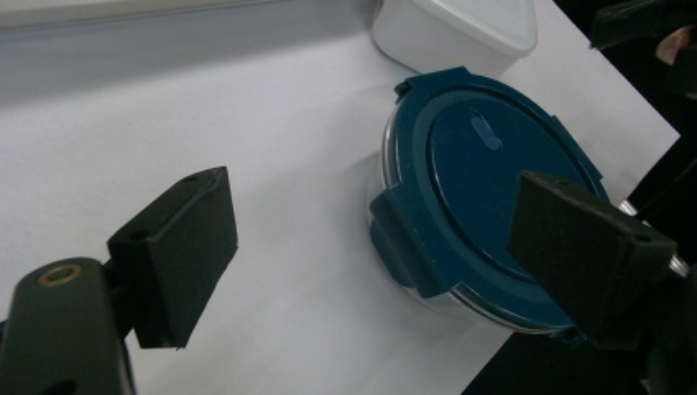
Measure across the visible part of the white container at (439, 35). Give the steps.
Actual size ≈ 12.4 cm
Opposite edges: (375, 38), (535, 38)
Size in the image = 535 - 375 = 160 px
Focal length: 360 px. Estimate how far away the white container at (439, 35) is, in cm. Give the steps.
Depth = focal length * actual size / size in the image = 360 * 12.4 / 160 = 27.9 cm
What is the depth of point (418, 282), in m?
0.155
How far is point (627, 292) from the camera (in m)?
0.071
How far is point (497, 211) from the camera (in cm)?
17.1
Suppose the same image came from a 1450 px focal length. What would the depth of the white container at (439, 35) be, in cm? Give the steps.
Depth = focal length * actual size / size in the image = 1450 * 12.4 / 160 = 112.4 cm
